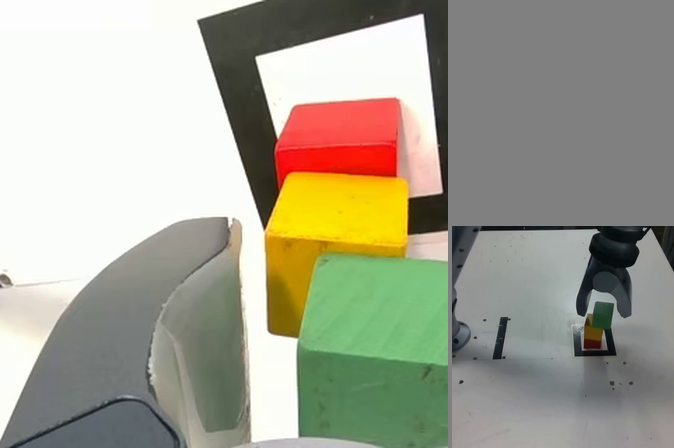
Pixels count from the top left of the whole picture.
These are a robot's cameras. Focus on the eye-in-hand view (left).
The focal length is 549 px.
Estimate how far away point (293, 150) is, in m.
0.182
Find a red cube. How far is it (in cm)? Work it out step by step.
Location: (340, 140)
Endpoints: (276, 147), (399, 135)
Apparent size = √((399 - 276)² + (147 - 135)²) = 124 px
Physical size ≈ 4.0 cm
Depth = focal length × physical size / apparent size = 549 × 4.0 / 124 = 17.7 cm
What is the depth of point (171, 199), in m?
0.256
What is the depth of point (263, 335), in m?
0.295
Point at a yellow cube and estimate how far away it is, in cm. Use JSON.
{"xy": [335, 209], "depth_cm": 16.1}
